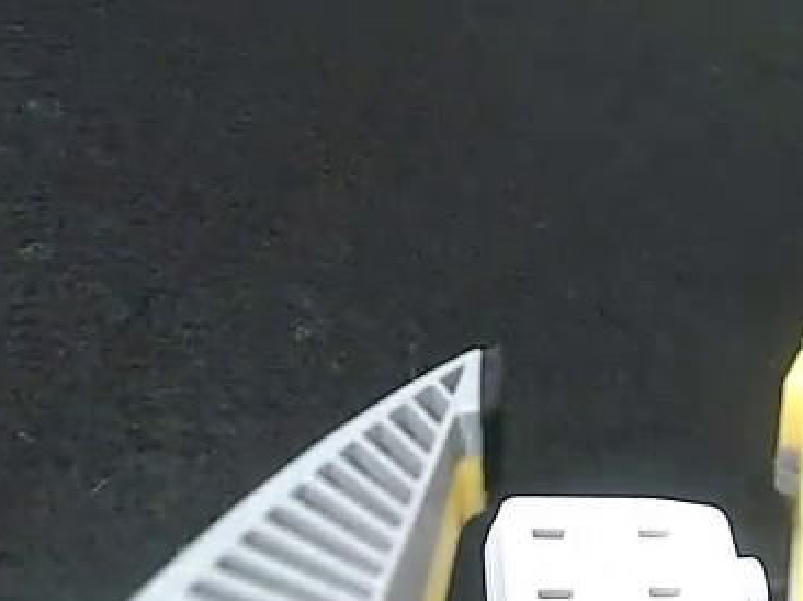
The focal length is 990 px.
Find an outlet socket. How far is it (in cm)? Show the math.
Pixel: (624, 586)
Opposite edges: (485, 588), (766, 588)
Apparent size = 766 − 485 = 281 px
Real size ≈ 5.6 cm
Depth = focal length × real size ÷ apparent size = 990 × 5.6 ÷ 281 = 19.7 cm
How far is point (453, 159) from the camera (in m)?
0.29
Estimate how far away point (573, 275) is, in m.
0.27
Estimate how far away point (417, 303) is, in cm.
24.9
